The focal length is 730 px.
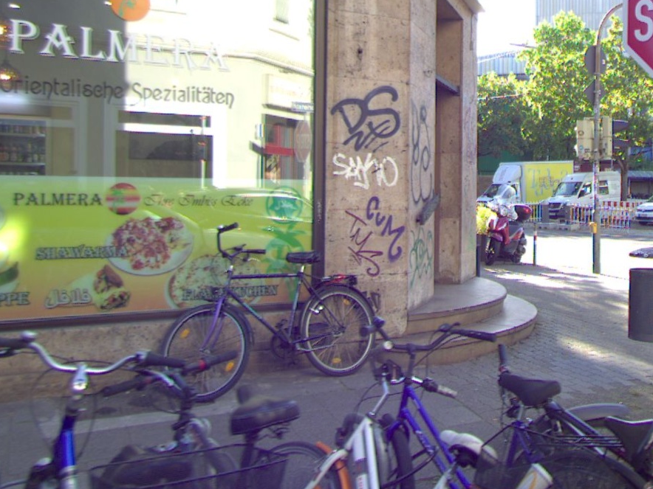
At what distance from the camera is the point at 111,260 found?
545 centimetres

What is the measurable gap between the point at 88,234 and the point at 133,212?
12.8 inches

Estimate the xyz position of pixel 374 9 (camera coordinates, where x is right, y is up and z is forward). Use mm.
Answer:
(397, 1852, 5868)

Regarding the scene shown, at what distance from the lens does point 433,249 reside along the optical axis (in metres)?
8.21

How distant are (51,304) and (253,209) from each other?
1.49 m

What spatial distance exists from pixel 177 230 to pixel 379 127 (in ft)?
5.77

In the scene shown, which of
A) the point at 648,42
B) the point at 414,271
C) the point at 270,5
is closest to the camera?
the point at 648,42

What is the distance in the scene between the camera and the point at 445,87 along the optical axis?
8043mm

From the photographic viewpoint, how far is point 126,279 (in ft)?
18.1

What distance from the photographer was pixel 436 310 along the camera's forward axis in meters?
8.27

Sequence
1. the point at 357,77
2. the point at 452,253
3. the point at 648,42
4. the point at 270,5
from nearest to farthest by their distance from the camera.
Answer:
1. the point at 648,42
2. the point at 357,77
3. the point at 270,5
4. the point at 452,253

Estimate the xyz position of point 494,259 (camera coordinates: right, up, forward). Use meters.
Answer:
(3.47, -0.31, 14.75)

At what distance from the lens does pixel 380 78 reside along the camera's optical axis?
19.6 feet

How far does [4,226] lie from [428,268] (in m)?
3.46

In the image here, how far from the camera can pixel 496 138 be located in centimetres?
4792

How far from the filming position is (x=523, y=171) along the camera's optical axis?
43.1 meters

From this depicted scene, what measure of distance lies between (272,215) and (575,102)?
34.4 meters

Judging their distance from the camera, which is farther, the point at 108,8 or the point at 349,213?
the point at 349,213

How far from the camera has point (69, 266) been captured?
5.37 meters

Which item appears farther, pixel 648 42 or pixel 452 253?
pixel 452 253

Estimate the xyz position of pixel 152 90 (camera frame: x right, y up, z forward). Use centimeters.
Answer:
(-223, 196, 995)

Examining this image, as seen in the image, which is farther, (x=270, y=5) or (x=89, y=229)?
(x=270, y=5)

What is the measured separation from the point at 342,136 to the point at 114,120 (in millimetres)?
4926
